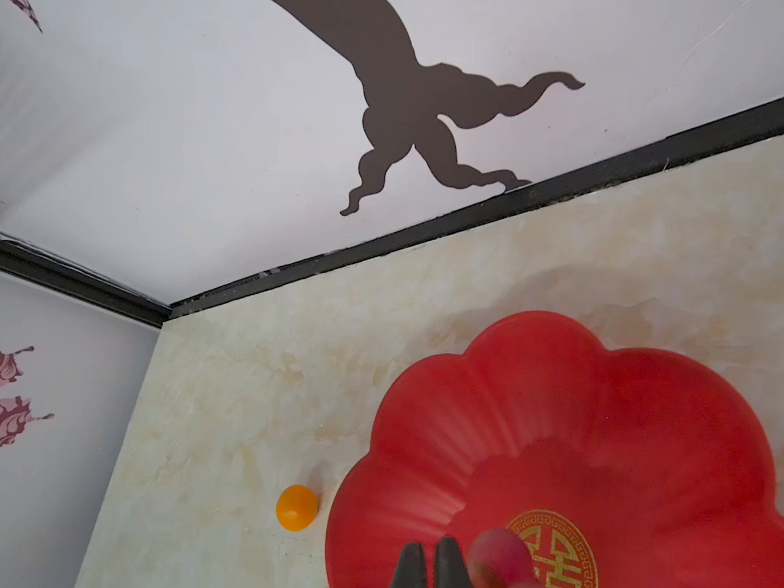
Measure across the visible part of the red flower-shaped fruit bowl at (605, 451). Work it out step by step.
True span: about 23.7 cm
Opposite edges: (329, 515), (781, 515)
Span in the image = 781 - 329 = 452 px
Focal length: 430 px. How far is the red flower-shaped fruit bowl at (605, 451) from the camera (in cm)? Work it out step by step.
Distance from the camera = focal length * true span / span in the image = 430 * 23.7 / 452 = 22.5 cm
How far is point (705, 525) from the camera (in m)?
0.19
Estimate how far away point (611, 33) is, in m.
0.27
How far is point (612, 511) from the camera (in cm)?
23.4
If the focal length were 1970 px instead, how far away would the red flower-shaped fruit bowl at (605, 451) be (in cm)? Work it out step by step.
Distance from the camera = focal length * true span / span in the image = 1970 * 23.7 / 452 = 103.3 cm
